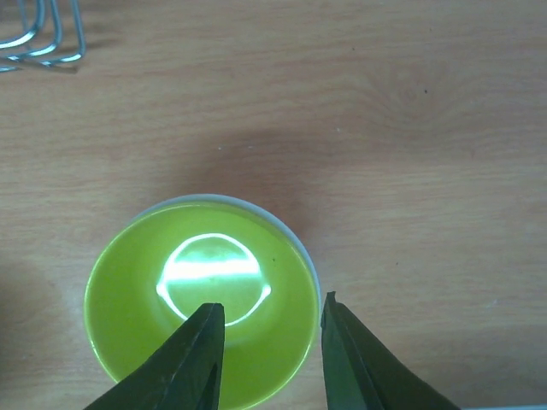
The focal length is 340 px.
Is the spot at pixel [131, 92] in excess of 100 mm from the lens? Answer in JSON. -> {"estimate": true}
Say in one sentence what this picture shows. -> A shiny yellow-green bowl sits on a wood-grain surface by the dark fingers of a gripper, with part of a metal wire object in the top left corner.
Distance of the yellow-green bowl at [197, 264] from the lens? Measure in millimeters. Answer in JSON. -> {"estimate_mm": 208}
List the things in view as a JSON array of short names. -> ["yellow-green bowl", "metal wire object", "dark gripper fingers", "wood-grain surface"]
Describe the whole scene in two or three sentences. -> The camera looks down on a light brown wood-grain surface, with two dark gripper fingers reaching in from the bottom edge. A glossy yellow-green bowl with a bright reflection inside it is at the lower left, partly hidden by one of the fingers. Part of a shiny metal wire object shows in the top left corner, and most of the right side is bare.
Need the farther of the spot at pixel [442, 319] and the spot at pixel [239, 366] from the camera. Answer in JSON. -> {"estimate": "spot at pixel [442, 319]"}
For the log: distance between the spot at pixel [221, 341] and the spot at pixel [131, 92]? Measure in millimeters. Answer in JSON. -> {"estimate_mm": 178}
